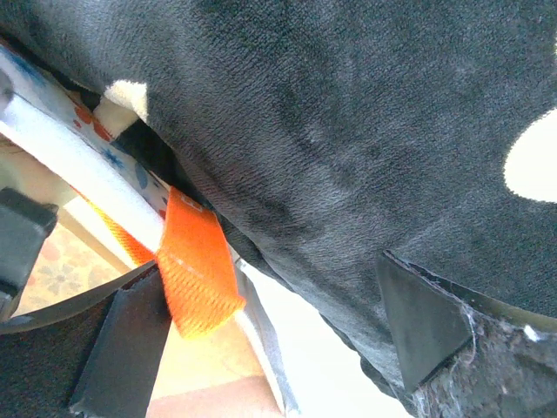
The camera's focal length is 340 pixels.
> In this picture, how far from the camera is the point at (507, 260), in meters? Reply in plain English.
Seen from the camera, the point at (507, 260) lies at a depth of 0.165 m.
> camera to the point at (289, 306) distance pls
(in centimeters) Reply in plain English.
In this image, the depth of the point at (289, 306) is roughly 40.4 cm.
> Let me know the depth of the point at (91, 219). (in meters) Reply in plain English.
The point at (91, 219) appears at a camera distance of 0.330 m.
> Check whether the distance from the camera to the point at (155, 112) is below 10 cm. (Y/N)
N
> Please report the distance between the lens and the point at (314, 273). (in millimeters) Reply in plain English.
The z-distance from the camera to the point at (314, 273) is 217 mm.
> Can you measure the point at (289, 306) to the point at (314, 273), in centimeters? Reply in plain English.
The real-world distance between the point at (289, 306) and the point at (314, 273) is approximately 20.1 cm.
